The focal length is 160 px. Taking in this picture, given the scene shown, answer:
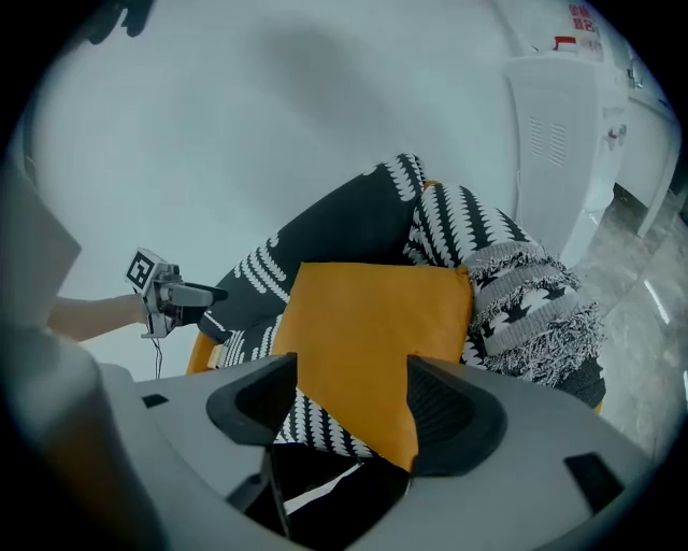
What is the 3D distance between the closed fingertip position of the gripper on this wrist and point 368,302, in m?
0.232

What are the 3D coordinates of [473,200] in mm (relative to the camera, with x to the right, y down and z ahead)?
(283, -166, 286)

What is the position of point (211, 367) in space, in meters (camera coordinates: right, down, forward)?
(-0.914, 0.625, 0.821)

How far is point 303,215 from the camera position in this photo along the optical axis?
525 millimetres

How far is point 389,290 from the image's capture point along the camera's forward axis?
1.056 ft

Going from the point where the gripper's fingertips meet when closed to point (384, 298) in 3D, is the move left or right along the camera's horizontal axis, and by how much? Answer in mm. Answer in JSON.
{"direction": "right", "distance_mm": 83}

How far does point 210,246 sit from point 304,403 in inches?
28.78

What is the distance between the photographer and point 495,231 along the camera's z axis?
22.3 centimetres

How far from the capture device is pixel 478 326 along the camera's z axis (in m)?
0.244

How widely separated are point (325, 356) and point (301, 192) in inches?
19.08

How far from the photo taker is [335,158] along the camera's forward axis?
16.43 inches

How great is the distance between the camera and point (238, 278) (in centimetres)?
66.6

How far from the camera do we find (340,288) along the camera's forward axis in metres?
0.397

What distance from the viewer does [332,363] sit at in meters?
0.310

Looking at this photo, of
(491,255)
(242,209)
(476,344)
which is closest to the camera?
(491,255)

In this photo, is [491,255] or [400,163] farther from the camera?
[400,163]

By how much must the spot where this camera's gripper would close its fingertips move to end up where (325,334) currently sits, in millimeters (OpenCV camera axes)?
(-41, 81, 249)

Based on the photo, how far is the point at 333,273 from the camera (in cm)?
44.1

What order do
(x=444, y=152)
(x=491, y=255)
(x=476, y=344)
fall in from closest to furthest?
(x=491, y=255) → (x=476, y=344) → (x=444, y=152)

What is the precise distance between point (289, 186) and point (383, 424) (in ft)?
2.098

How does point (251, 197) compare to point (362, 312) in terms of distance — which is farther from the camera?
point (251, 197)

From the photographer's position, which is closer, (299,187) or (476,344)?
(476,344)

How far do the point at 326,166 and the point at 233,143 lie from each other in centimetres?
29.4

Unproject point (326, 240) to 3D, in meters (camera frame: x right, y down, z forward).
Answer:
(-0.066, -0.116, 0.531)

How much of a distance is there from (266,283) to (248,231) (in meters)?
0.225

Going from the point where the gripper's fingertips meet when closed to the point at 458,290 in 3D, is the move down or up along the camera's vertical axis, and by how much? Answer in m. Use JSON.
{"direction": "up", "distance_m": 0.027}

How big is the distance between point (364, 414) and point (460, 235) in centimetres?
38.2
